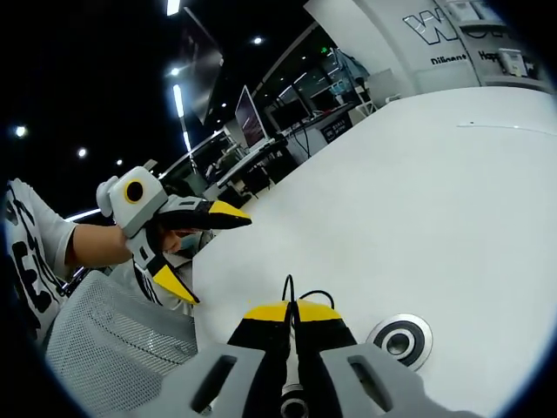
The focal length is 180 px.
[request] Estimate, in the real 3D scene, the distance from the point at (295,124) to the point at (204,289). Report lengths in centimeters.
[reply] 241.6
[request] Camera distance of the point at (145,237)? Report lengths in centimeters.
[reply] 16.5
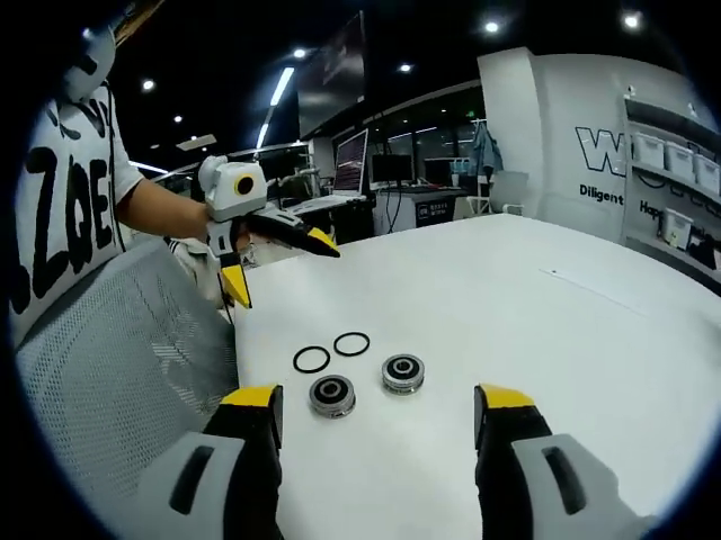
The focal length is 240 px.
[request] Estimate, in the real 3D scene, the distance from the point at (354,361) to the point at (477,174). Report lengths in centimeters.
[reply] 238.8
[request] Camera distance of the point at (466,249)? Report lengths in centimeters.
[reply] 57.3
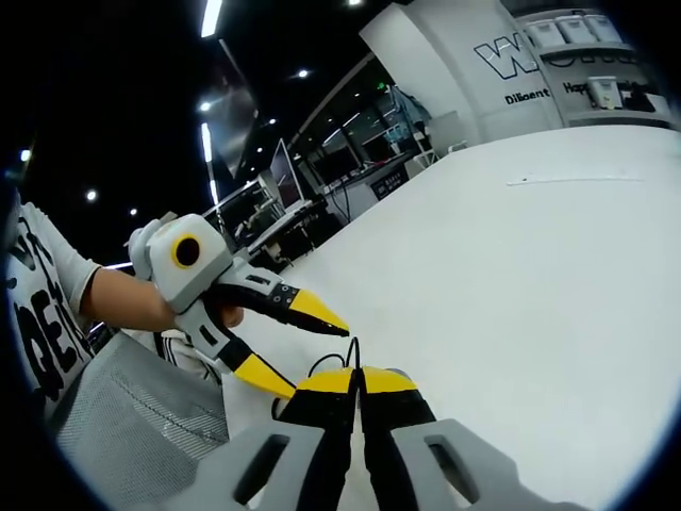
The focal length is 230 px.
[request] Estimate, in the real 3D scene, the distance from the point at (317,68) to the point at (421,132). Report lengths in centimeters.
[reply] 212.1
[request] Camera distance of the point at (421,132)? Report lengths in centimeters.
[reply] 194.3
